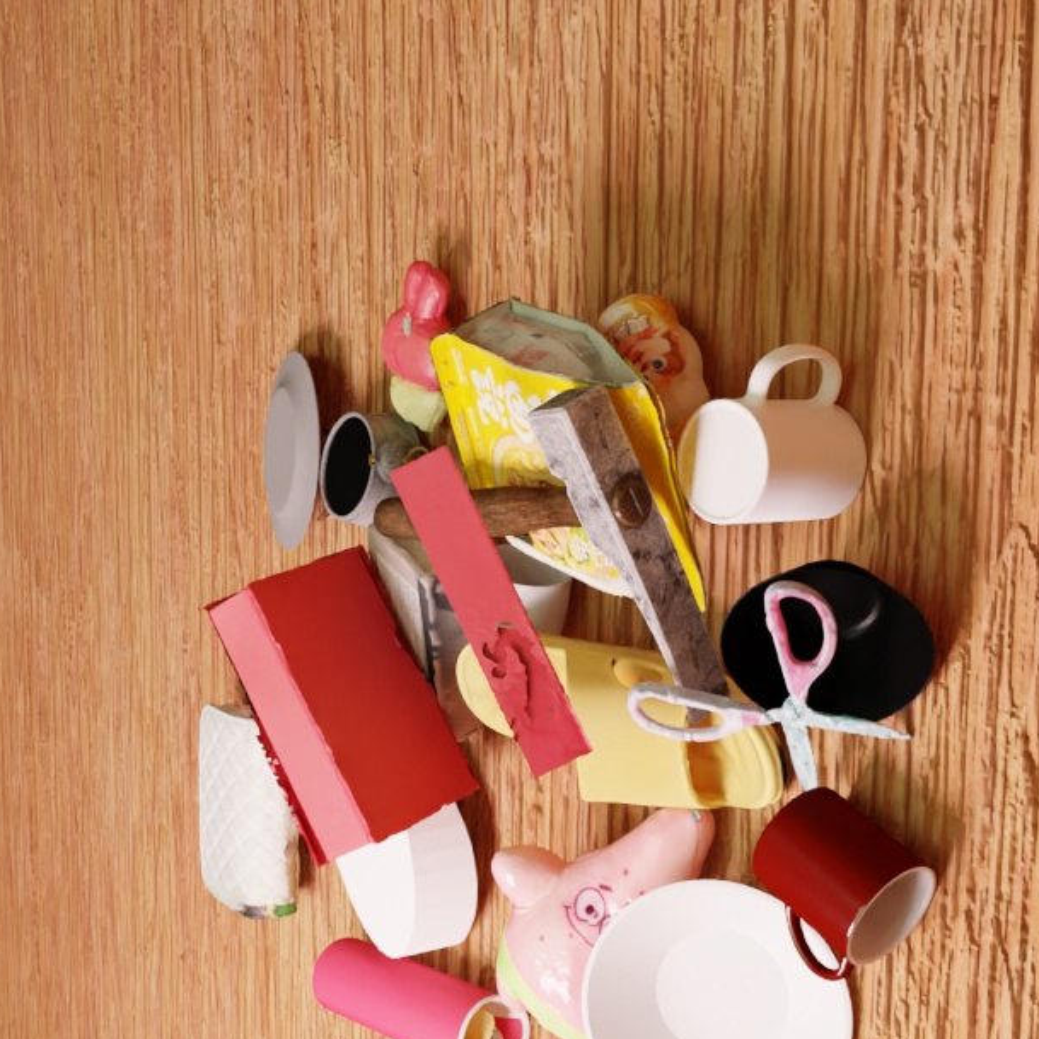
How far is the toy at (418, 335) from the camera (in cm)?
125.7
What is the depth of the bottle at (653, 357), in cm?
104.0
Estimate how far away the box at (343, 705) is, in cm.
127.4
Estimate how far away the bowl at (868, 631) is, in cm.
93.5
